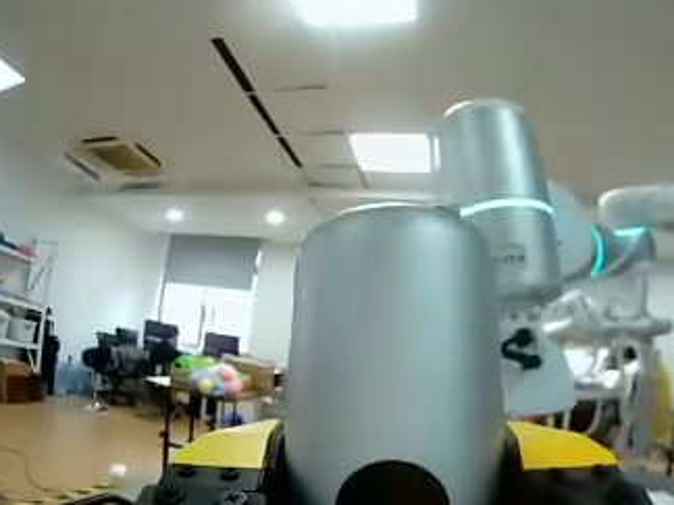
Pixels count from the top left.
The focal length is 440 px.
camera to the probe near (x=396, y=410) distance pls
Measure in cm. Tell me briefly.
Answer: The probe near (x=396, y=410) is at a depth of 8cm.
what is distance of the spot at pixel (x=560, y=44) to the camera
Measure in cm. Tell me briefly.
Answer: The spot at pixel (x=560, y=44) has a depth from the camera of 200cm.
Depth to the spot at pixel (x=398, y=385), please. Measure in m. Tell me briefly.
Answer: From where the picture was taken, the spot at pixel (x=398, y=385) is about 0.08m away.
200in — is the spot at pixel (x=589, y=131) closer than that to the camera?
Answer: Yes
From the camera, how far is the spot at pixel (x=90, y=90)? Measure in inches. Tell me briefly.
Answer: Along the camera's viewing axis, the spot at pixel (x=90, y=90) is 112in out.
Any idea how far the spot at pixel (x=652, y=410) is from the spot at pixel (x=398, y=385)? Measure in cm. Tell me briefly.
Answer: Going straight from the spot at pixel (x=652, y=410) to the spot at pixel (x=398, y=385) covers 248cm.
